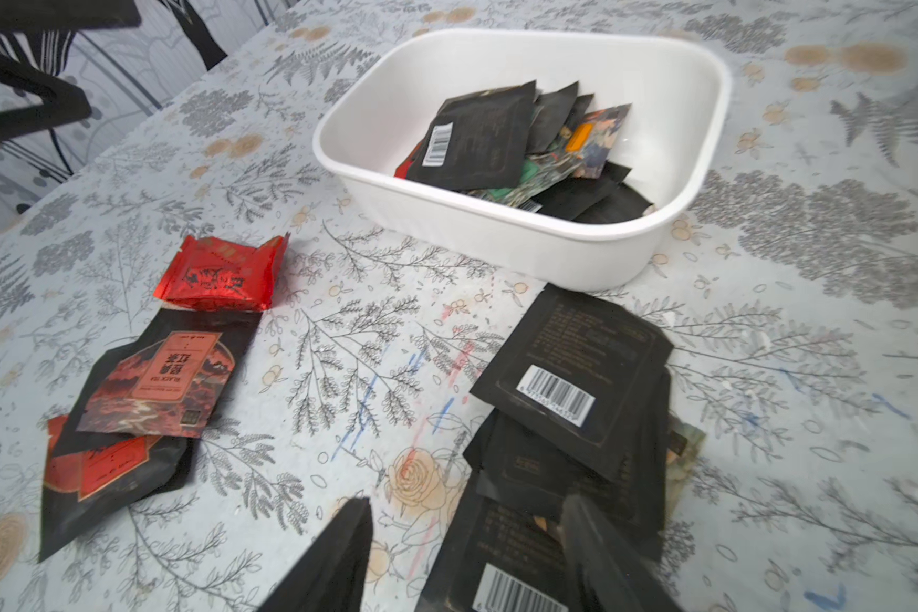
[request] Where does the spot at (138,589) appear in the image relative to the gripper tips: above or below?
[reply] Below
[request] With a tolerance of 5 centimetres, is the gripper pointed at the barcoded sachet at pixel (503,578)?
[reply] No
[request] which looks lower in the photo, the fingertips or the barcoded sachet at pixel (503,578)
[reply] The barcoded sachet at pixel (503,578)
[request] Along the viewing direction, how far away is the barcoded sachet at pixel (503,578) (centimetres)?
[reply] 14.8 centimetres
